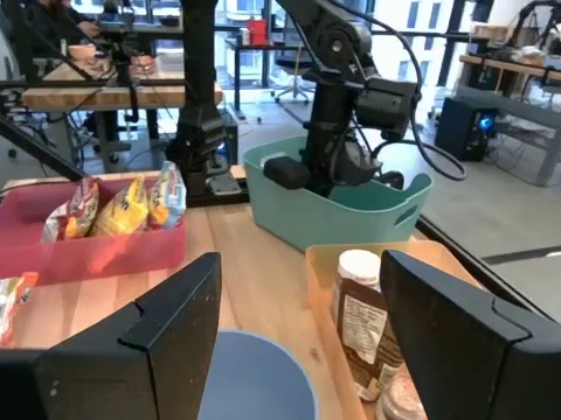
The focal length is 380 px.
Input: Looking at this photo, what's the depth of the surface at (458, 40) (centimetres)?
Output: approx. 407.4 cm
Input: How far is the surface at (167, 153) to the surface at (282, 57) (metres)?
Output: approx. 4.068 m
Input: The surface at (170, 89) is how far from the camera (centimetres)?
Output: approx. 152.5 cm
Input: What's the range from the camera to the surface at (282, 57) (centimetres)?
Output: approx. 437.3 cm
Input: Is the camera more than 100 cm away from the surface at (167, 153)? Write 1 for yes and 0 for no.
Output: 0
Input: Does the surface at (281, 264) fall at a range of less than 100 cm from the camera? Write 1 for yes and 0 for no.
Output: 1
